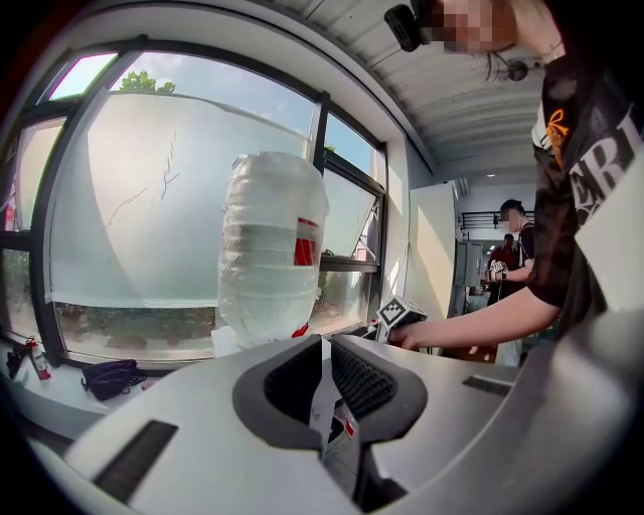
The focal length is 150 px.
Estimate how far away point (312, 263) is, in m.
0.349
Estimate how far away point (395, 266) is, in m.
1.437
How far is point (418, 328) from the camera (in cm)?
27.2
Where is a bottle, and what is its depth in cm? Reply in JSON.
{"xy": [276, 206], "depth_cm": 28.5}
